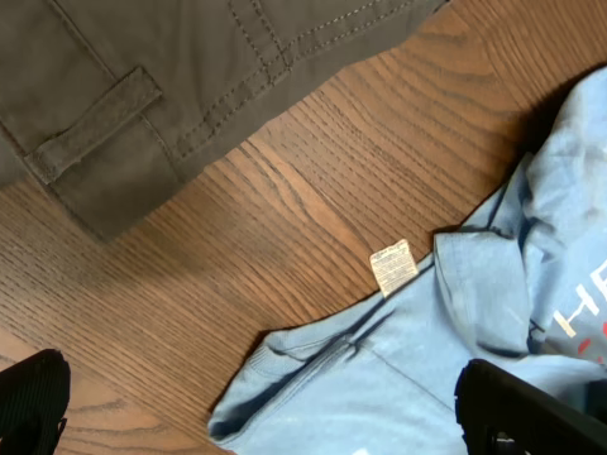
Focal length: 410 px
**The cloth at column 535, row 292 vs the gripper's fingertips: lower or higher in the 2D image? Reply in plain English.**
The cloth at column 535, row 292 is higher in the 2D image.

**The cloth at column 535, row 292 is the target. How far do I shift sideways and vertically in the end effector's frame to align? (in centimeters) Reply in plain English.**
You'd move 18.7 centimetres to the right and 9.2 centimetres down.

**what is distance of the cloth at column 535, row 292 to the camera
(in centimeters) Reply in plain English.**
Looks like 28.3 centimetres.

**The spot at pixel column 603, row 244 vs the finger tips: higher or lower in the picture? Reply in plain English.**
In the picture, the spot at pixel column 603, row 244 appears higher than the finger tips.

